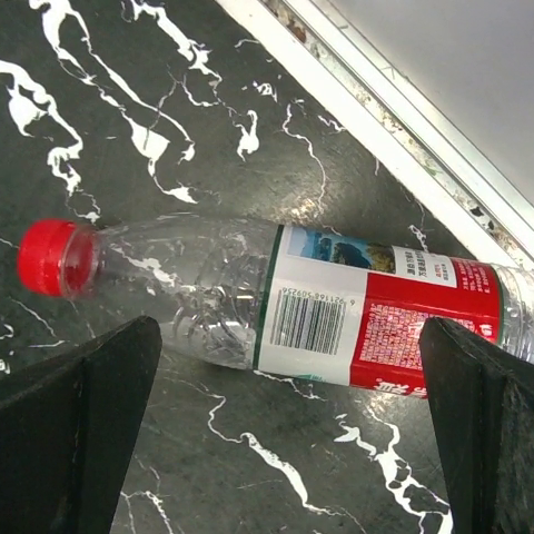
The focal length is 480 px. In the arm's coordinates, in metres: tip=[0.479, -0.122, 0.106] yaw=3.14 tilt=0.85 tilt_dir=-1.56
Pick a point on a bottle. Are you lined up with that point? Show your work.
Bottle: at (289, 300)
Where the gripper would land if lowered vertically: (292, 316)
Error right in the image ≈ -0.001 m
Error up in the image ≈ 0.005 m
Image right, in the arm's axes = (cos(yaw), sin(yaw)) = (cos(3.14), sin(3.14)) = (-1.000, 0.002)
Image up, in the arm's axes = (-sin(yaw), cos(yaw)) = (-0.002, -1.000)
Move = error right · image right + error up · image up = -0.001 · (-1.000, 0.002) + 0.005 · (-0.002, -1.000) = (0.001, -0.005) m
Goal = tip + move = (0.479, -0.122) + (0.001, -0.005) = (0.480, -0.127) m
Length of the move = √(0.001² + (-0.005)²) = 0.005 m
Lined up (within 0.02 m)? 0.005 < 0.02, so yes
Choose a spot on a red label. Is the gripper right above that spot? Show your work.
Red label: at (404, 300)
Where the gripper would land if lowered vertically: (292, 316)
Error right in the image ≈ 0.042 m
Error up in the image ≈ 0.005 m
Image right, in the arm's axes = (cos(yaw), sin(yaw)) = (cos(3.14), sin(3.14)) = (-1.000, 0.002)
Image up, in the arm's axes = (-sin(yaw), cos(yaw)) = (-0.002, -1.000)
Move = error right · image right + error up · image up = 0.042 · (-1.000, 0.002) + 0.005 · (-0.002, -1.000) = (-0.042, -0.005) m
Goal = tip + move = (0.479, -0.122) + (-0.042, -0.005) = (0.437, -0.127) m
Length of the move = √((-0.042)² + (-0.005)²) = 0.042 m
Lined up (within 0.02 m)? 0.042 ≥ 0.02, so no
